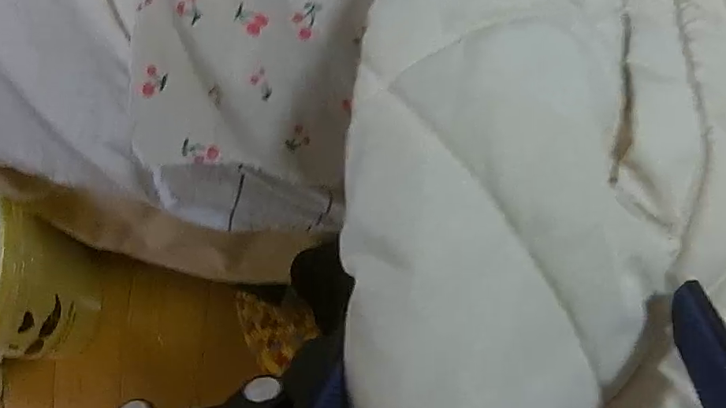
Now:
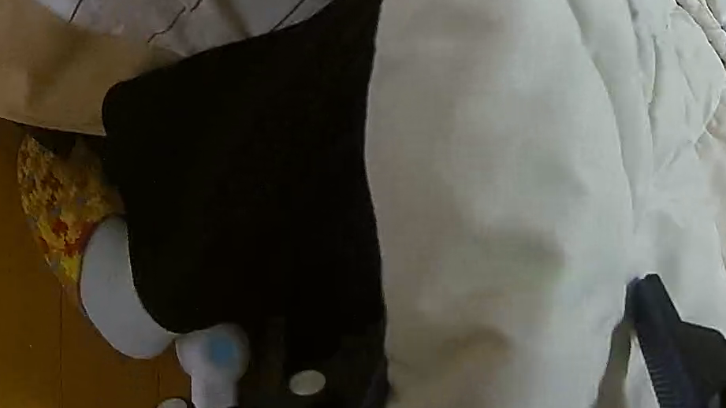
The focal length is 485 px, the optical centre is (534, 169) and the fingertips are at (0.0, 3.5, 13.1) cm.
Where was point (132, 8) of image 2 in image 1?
[277, 214]
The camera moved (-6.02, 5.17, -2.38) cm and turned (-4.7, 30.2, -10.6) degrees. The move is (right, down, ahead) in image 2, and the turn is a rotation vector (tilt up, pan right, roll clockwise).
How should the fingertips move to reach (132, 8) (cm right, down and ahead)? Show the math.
In image 1: (277, 214)
Lens distortion: too large to triangulate
Estimated depth ~ 16.9 cm
Right of the camera ~ -20.1 cm
Down from the camera ~ -8.1 cm
From the fingertips = (right, down, depth) - fingertips = (-20.1, -8.1, 16.9) - (0.0, 3.5, 13.1) = (-20.1, -11.6, 3.8) cm
If I closed now, would that point be between the fingertips? no
